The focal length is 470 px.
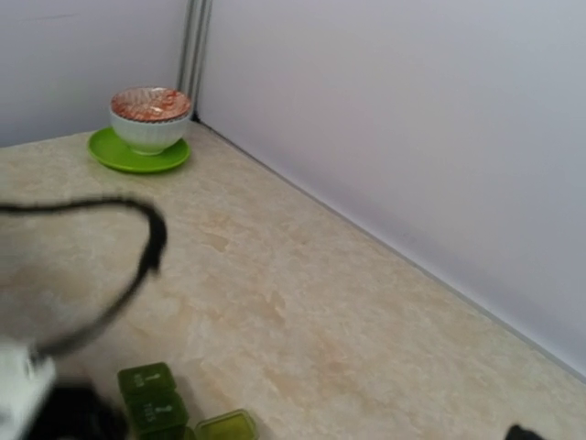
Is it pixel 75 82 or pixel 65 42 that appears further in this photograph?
pixel 75 82

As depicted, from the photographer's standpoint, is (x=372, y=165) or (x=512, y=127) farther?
(x=372, y=165)

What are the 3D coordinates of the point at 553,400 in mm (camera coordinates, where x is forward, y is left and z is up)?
(440, -283, -191)

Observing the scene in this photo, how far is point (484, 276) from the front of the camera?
0.570 metres

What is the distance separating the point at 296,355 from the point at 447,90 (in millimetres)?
358

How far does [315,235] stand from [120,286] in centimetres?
26.1

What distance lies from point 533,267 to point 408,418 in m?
0.258

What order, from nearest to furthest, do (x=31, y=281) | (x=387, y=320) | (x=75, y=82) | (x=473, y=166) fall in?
(x=31, y=281) < (x=387, y=320) < (x=473, y=166) < (x=75, y=82)

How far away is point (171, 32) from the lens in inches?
30.92

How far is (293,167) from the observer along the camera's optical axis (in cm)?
74.7

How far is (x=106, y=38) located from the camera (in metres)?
0.699

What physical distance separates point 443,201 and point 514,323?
18.0 centimetres

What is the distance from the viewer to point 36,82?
0.649m

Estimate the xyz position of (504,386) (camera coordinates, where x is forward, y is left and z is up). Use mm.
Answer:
(445, -224, -172)

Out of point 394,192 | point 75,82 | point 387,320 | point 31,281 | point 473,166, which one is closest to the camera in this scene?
point 31,281

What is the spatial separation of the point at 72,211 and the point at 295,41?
400 mm

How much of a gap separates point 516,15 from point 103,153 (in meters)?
0.570

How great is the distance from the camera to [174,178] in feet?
2.126

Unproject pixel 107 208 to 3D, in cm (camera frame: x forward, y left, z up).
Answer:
(55.1, 22.1, 1.4)

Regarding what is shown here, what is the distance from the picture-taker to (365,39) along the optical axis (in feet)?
1.961

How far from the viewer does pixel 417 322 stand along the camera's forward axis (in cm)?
50.5

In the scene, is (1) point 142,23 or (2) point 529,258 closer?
(2) point 529,258

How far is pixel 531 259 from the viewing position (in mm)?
521
